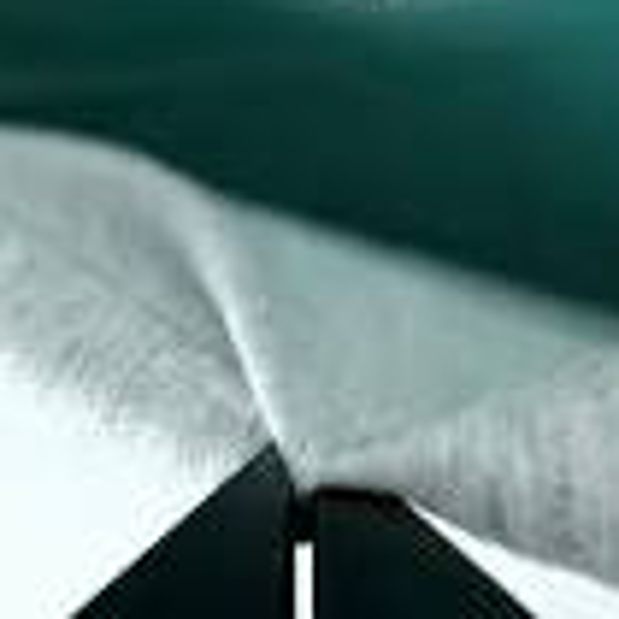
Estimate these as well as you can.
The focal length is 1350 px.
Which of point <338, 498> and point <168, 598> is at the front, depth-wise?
Point <168, 598>
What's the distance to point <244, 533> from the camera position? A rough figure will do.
0.14 m
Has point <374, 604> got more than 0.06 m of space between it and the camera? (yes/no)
Yes
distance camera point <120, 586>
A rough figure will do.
0.12 m
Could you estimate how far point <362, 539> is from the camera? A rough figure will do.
0.13 m
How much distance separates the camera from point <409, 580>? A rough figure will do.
0.12 m
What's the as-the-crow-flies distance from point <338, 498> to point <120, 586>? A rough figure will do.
0.03 m
